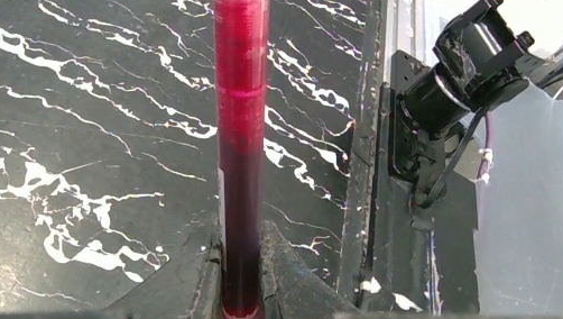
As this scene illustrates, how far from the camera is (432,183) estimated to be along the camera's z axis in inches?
19.92

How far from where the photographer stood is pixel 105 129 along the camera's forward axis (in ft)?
1.180

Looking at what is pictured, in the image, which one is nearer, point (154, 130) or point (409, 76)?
point (154, 130)

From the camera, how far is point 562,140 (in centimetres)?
72.7

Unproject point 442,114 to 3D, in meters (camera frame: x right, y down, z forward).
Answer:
(0.168, -0.048, 0.524)

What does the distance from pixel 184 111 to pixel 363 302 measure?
0.217m

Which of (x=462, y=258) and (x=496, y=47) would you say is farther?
(x=462, y=258)

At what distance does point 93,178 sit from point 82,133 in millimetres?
38

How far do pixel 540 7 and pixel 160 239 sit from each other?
376 millimetres

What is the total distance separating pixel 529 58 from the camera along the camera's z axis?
0.452 m

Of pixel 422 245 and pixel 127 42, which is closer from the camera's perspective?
pixel 127 42

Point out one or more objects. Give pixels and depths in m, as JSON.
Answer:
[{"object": "red pen", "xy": [242, 107], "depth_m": 0.091}]

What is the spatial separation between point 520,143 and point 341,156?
0.318m

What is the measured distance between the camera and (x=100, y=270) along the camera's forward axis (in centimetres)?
30.4

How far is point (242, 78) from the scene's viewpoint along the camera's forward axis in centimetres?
8.8

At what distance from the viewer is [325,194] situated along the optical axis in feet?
1.440

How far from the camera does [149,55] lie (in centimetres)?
42.1

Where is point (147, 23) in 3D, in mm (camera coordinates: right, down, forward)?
(-124, -125, 441)
